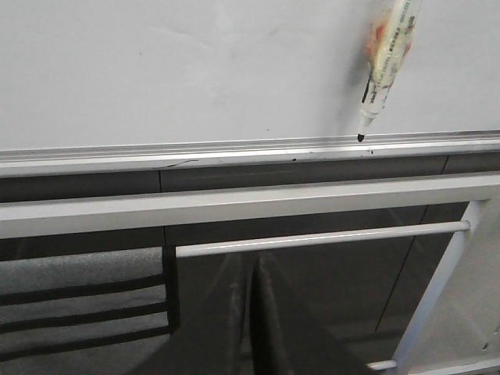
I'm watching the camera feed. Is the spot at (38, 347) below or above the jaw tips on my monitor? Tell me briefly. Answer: In the image, the spot at (38, 347) is below the jaw tips.
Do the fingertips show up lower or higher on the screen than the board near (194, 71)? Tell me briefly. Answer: The fingertips are lower in the 2D image.
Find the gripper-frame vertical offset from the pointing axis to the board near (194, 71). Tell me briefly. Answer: It's 1.8 inches up.
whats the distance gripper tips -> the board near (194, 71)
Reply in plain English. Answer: Straight-line range from the fingertips to the board near (194, 71): 6.7 inches.
